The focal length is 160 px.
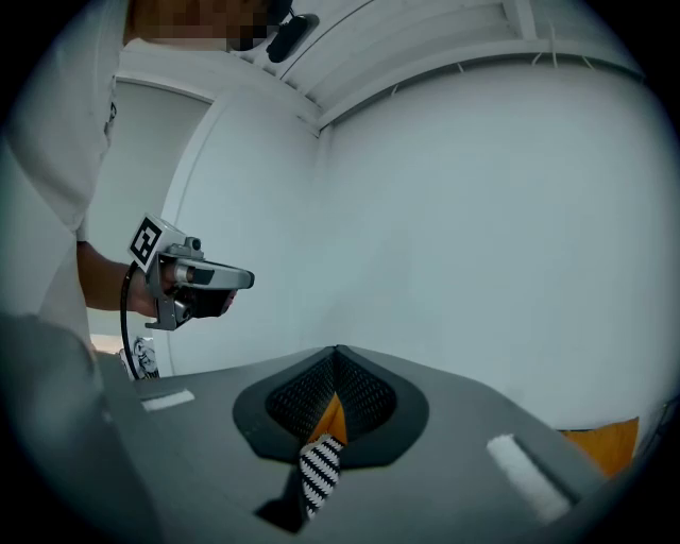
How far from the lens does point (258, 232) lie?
1077mm

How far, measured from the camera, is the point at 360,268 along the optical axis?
0.993 meters

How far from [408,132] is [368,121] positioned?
0.468 metres

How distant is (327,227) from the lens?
123.8 cm

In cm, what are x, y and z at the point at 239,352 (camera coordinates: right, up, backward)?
(-72.1, -59.9, -96.8)

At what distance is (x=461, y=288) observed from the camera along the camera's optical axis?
23.64 inches

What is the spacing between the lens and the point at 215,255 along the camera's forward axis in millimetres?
879

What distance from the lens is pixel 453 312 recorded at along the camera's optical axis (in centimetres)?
61.4

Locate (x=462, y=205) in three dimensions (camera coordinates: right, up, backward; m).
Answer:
(0.575, 0.298, -0.615)

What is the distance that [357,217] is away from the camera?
1049 mm

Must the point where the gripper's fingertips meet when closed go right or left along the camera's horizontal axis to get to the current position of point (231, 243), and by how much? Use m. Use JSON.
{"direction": "left", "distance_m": 0.720}

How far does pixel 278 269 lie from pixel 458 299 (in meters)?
1.165

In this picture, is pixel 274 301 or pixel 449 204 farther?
pixel 274 301

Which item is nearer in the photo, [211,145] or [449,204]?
[449,204]

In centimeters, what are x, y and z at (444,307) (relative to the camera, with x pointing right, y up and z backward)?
(47.6, -17.5, -64.4)

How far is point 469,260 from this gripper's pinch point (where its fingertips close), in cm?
75.2

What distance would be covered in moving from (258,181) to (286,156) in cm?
36.4

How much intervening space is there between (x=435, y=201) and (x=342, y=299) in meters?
0.800

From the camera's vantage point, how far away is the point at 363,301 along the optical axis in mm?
953

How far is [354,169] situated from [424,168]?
0.548 meters

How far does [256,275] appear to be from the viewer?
107.8 centimetres

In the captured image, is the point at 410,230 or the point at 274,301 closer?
the point at 410,230

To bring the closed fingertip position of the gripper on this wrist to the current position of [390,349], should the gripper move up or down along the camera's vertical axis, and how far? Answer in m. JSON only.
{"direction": "down", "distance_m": 0.383}

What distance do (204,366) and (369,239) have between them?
137.8 centimetres

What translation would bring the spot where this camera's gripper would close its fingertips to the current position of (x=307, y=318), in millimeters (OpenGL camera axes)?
(-265, -361, -1196)
